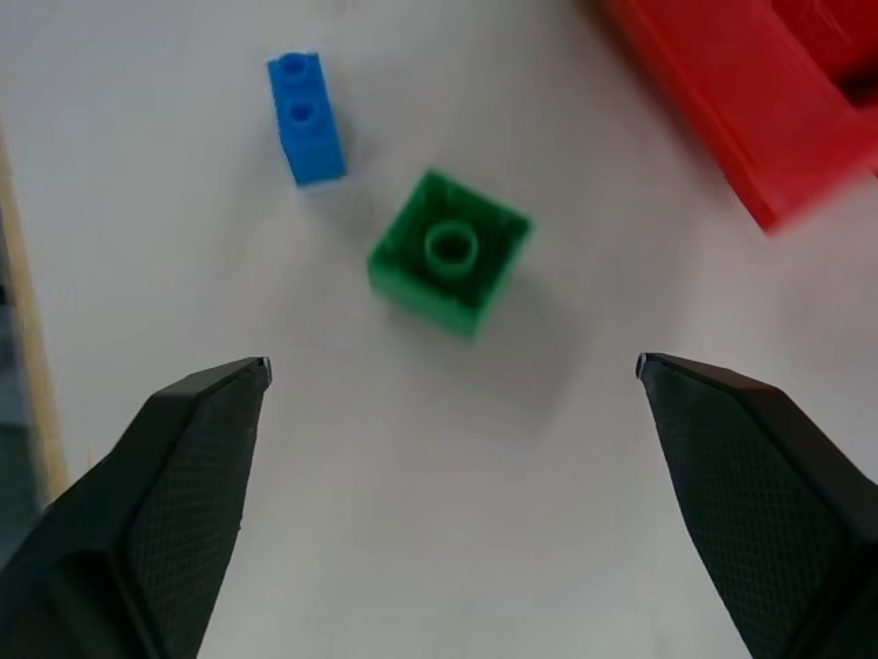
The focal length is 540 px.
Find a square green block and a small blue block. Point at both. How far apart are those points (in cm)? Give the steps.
Square green block: pixel (443, 260), depth ≈ 14.1 cm
Small blue block: pixel (306, 122), depth ≈ 14.5 cm
Gap across the image ≈ 5.3 cm
Depth gap = 14.5 - 14.1 = 0.4 cm
Total distance = √(gap across the image² + depth gap²) = √(5.3² + 0.4²) = 5.3 cm
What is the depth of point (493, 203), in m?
0.14
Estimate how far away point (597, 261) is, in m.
0.16
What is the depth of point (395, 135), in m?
0.17
